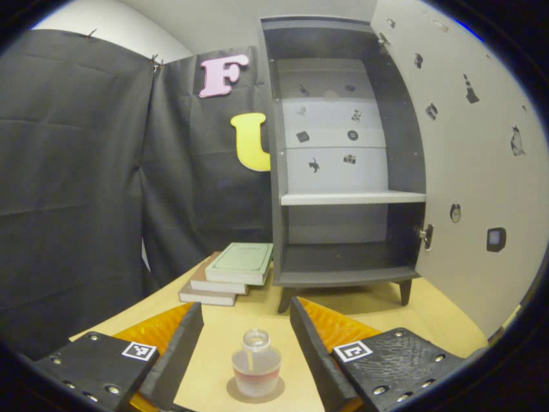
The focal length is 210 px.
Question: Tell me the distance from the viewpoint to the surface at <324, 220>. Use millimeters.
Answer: 699

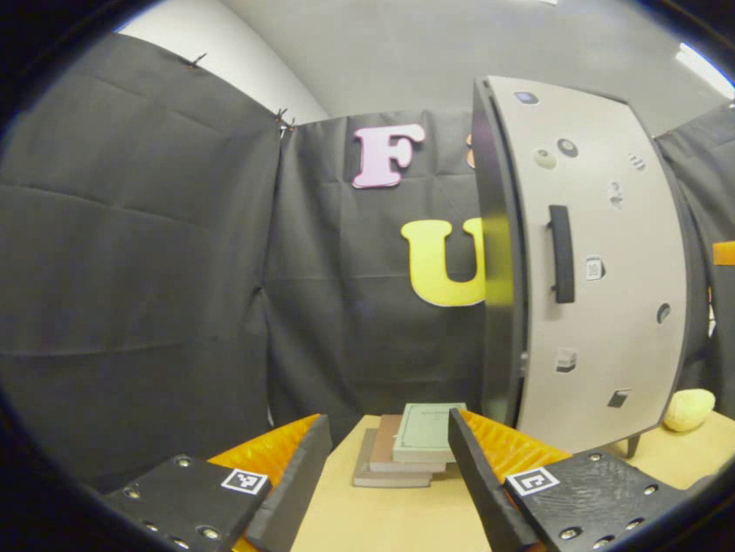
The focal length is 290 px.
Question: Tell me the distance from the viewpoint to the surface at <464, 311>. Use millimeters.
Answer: 847

